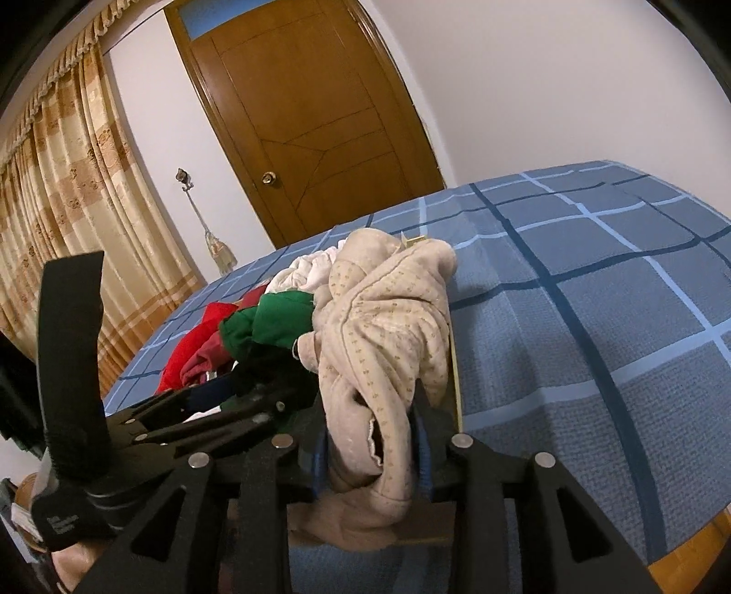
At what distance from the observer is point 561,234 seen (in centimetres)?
24.4

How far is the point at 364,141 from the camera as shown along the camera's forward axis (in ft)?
3.66

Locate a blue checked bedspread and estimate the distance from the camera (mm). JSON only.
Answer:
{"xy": [594, 320], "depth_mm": 149}

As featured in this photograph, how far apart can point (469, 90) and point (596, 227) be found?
35.88 inches

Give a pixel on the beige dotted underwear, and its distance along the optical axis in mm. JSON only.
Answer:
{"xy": [384, 338], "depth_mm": 116}

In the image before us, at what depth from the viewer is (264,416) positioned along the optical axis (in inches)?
4.69

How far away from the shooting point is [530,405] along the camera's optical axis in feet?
0.43

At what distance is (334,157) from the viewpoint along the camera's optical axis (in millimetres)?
1134

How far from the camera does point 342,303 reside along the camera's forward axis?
0.13 meters

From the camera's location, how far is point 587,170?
1.217 ft

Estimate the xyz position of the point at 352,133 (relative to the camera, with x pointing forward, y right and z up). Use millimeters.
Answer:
(1084, -77, 822)

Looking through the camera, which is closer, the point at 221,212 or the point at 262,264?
the point at 262,264

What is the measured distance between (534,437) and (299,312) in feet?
0.52

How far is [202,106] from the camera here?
0.85 meters

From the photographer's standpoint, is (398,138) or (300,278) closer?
(300,278)

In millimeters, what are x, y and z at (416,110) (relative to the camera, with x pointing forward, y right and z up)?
(1066, 224, 966)

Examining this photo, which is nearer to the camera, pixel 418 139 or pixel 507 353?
pixel 507 353

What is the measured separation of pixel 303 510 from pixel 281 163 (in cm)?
132.2

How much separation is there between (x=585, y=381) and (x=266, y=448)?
6.34 inches
